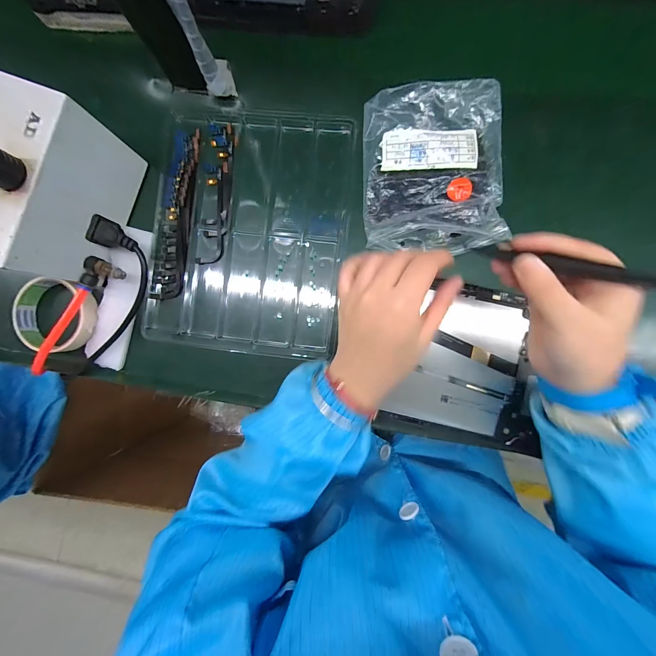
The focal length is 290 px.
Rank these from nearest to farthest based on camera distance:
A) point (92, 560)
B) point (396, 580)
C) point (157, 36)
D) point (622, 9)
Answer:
point (396, 580)
point (157, 36)
point (622, 9)
point (92, 560)

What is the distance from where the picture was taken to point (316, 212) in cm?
32.7

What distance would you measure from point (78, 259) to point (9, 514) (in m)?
1.49

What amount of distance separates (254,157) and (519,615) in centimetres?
43.7

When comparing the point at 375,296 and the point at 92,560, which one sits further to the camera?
the point at 92,560

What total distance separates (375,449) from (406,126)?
0.37 meters

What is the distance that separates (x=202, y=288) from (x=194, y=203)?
0.09m

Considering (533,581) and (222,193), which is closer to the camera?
(533,581)

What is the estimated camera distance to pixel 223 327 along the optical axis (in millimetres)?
336

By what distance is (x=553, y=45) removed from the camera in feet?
1.01

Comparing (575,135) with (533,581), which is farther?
(575,135)

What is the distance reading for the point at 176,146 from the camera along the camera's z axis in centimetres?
32.8

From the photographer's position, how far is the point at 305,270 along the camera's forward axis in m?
0.33

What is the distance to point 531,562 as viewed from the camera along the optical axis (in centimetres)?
20.7

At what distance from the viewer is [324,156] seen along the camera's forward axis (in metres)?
0.32

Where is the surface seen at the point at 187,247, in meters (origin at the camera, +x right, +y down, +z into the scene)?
(-0.158, -0.090, 0.331)

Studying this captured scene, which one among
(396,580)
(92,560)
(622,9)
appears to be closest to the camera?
(396,580)

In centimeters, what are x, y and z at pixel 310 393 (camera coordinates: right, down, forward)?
(-1.4, 5.4, 24.0)

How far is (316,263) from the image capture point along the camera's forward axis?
329mm

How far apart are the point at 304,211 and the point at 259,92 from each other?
0.14 meters

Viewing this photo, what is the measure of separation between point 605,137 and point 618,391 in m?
0.29

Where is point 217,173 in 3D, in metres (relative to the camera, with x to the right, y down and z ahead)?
(-0.124, -0.174, 0.331)

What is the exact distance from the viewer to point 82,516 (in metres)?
1.15
